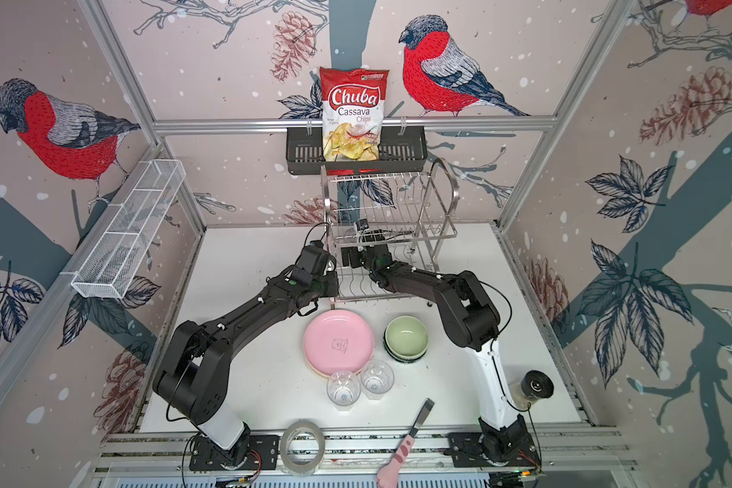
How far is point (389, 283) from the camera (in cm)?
80.7
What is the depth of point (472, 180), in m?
1.143
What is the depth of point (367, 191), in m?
1.187
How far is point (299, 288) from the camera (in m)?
0.649
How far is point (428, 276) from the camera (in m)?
0.693
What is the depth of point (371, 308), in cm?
100.4
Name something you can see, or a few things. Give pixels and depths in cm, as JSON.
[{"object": "pink plate", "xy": [336, 340], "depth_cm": 90.8}, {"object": "green leaf patterned bowl", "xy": [404, 350], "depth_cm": 87.6}]
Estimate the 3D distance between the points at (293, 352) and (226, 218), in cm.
62.7
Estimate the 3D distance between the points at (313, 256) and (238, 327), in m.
0.237
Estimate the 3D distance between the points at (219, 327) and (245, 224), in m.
0.841
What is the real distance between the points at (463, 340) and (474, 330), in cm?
3.2
